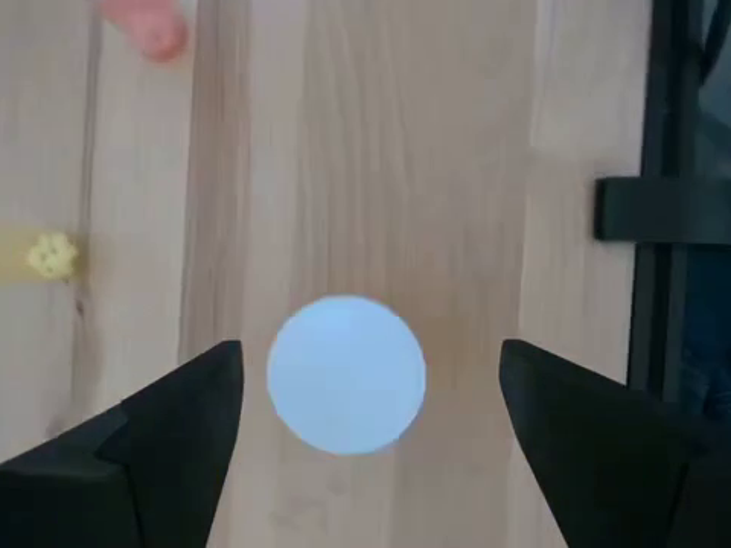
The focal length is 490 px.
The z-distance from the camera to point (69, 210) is 20.2 centimetres.
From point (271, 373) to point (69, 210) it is 13.1 centimetres.
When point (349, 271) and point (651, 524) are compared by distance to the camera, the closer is point (651, 524).
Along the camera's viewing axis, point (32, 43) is 20.1 centimetres out.
